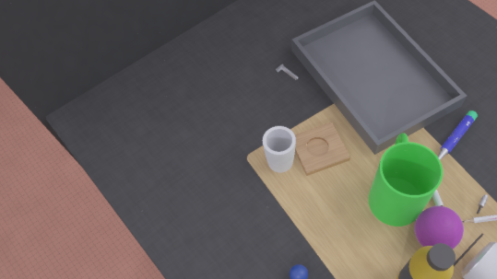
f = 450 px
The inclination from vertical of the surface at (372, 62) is 90°.
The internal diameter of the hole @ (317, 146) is 3.7 cm.
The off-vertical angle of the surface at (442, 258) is 90°.
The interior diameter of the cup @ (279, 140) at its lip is 4.0 cm.
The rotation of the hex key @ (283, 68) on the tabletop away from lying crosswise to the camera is 47°.
